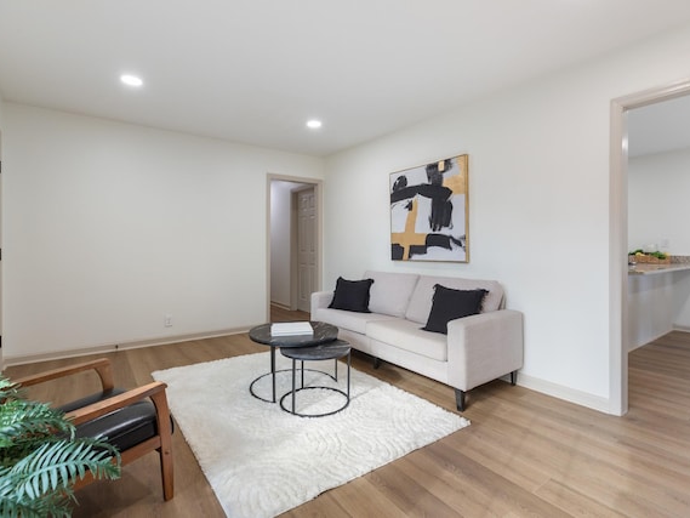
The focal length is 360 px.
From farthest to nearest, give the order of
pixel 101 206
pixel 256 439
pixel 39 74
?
pixel 101 206
pixel 39 74
pixel 256 439

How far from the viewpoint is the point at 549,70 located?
112 inches

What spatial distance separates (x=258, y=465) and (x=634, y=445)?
2159 millimetres

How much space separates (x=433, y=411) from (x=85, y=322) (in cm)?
366

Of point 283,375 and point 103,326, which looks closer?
point 283,375

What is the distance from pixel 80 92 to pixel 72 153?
811mm

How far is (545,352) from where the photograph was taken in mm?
2932

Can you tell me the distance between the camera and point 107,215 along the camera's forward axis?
12.9 feet

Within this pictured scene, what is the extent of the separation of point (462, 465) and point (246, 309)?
11.7ft

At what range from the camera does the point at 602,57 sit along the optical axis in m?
2.61

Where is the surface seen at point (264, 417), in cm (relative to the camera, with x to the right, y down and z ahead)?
(-54, 106, 240)

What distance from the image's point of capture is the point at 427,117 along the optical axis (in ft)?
12.6

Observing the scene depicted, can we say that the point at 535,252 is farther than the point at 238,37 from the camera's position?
Yes

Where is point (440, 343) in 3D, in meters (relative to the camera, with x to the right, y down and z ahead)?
(0.72, 0.64, 2.73)

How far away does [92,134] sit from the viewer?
3.82 metres

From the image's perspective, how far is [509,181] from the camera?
3.16 metres

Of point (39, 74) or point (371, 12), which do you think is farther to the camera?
point (39, 74)

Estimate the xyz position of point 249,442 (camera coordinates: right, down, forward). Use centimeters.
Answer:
(-57, 108, 211)

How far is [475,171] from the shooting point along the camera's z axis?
3416 mm

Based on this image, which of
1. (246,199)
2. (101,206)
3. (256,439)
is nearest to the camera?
(256,439)

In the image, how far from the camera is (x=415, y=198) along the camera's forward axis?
3964mm

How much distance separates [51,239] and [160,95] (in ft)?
6.22

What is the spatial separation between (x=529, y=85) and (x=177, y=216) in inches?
154
